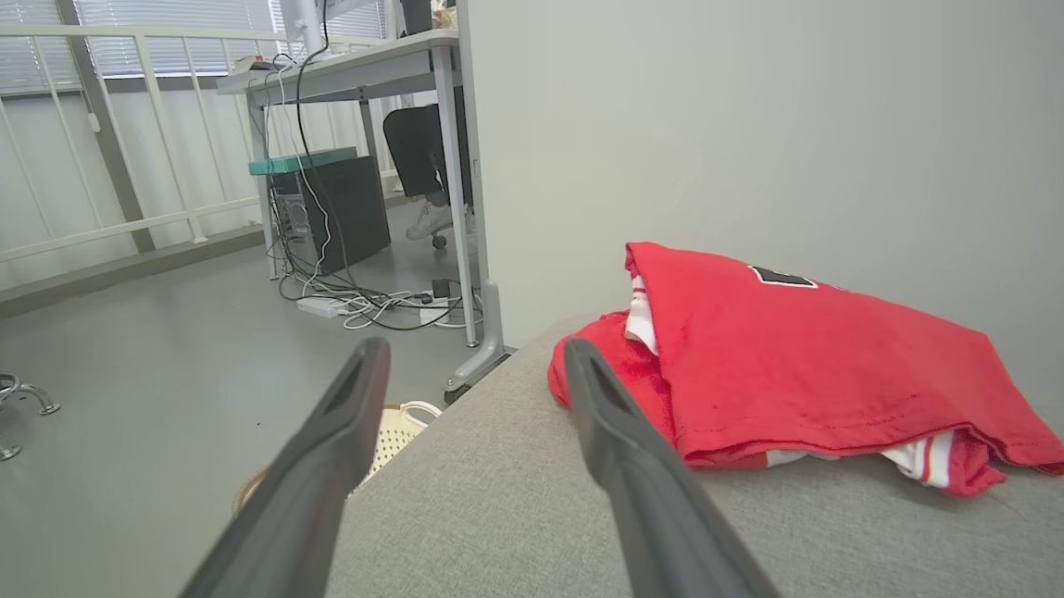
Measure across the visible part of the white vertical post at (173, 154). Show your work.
True size ≈ 97.5 cm
Edges: (137, 34), (200, 241)
Size in the image = √((200 − 137)² + (241 − 34)²) = 216 px
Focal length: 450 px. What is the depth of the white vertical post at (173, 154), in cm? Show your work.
Depth = focal length × true size / size in the image = 450 × 97.5 / 216 = 203.1 cm
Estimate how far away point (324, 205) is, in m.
1.858
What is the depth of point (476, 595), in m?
0.234
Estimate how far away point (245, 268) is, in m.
2.191
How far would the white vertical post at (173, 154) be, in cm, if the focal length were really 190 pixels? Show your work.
Depth = focal length × true size / size in the image = 190 × 97.5 / 216 = 85.8 cm
